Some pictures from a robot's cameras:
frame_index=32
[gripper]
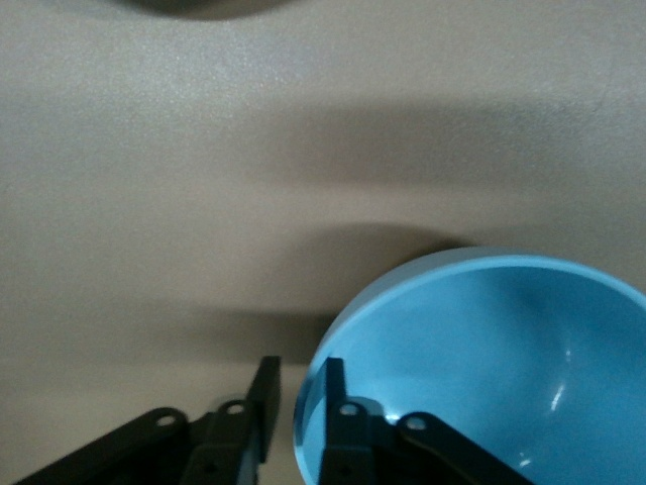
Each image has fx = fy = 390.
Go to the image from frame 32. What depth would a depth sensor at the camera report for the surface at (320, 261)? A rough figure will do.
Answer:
17 centimetres
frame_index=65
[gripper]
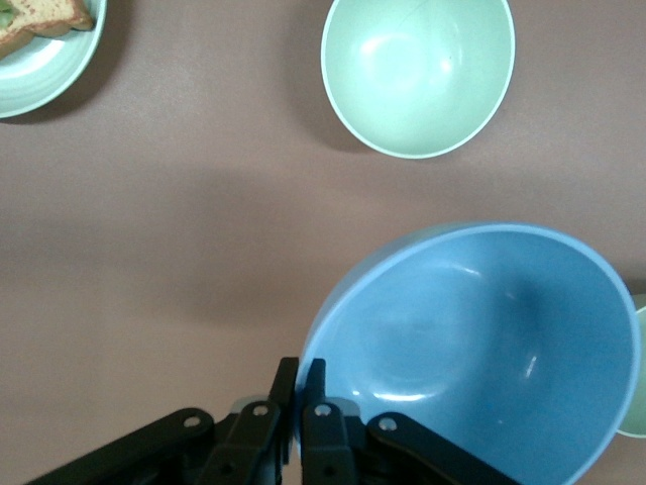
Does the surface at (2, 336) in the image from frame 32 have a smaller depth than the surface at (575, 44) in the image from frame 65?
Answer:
yep
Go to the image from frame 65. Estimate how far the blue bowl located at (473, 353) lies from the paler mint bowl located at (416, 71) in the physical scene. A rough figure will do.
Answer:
23 centimetres
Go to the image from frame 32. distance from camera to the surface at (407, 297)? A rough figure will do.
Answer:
17 centimetres
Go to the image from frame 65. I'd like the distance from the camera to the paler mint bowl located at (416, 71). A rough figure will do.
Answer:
31 centimetres
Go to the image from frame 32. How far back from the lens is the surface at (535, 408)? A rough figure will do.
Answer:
17 centimetres
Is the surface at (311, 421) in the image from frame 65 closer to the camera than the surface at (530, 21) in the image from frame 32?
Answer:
yep
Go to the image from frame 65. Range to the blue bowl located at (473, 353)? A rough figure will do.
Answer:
20 centimetres
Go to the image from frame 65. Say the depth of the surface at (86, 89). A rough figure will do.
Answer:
30 centimetres
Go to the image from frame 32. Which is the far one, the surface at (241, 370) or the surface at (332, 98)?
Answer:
the surface at (241, 370)
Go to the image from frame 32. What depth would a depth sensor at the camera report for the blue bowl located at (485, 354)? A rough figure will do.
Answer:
17 centimetres
